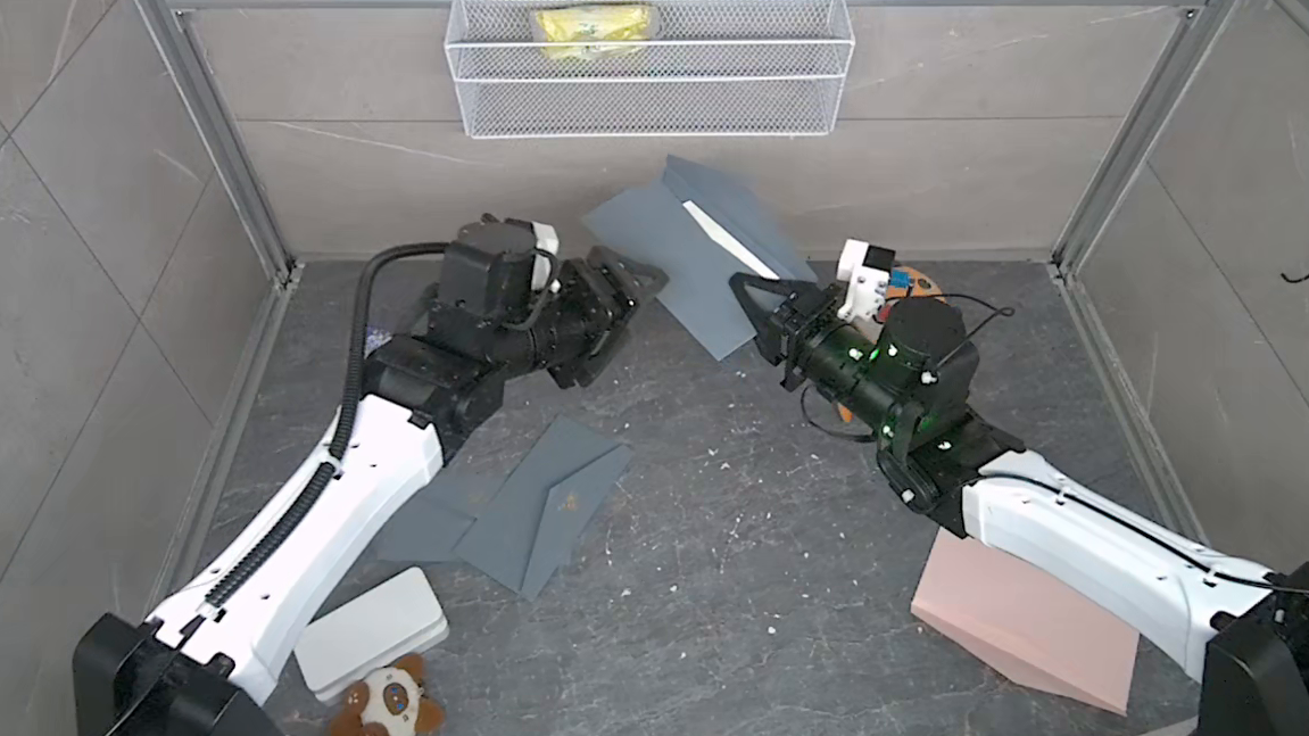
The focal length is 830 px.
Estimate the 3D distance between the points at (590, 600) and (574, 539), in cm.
7.3
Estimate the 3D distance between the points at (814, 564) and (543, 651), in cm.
31.4
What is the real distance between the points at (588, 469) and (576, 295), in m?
0.374
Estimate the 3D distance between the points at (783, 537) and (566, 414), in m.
0.305
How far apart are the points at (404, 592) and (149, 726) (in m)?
0.416
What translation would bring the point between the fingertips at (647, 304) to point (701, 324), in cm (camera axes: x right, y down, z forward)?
4.8, 1.9, -1.5
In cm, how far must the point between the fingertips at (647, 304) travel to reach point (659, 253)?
6.1
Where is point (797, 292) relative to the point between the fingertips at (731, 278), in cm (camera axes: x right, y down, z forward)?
5.3, 1.5, -4.1
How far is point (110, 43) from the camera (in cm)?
87.7
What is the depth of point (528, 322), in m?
0.604
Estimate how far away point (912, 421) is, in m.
0.622
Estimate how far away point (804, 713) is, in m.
0.835
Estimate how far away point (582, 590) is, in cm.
91.3
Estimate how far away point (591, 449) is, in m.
1.014
